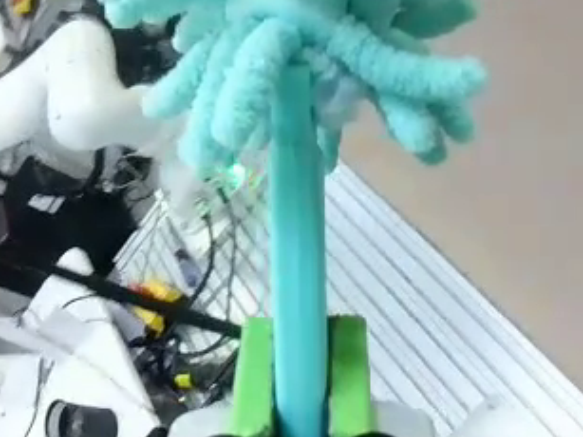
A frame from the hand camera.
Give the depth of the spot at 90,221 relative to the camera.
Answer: 265 centimeters
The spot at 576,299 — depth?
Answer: 65 centimeters
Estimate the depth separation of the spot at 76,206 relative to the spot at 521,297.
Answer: 192 centimeters
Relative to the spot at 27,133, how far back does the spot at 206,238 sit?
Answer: 18 centimeters
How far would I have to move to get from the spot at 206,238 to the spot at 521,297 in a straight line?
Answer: 69 centimeters
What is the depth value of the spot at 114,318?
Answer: 126 centimeters
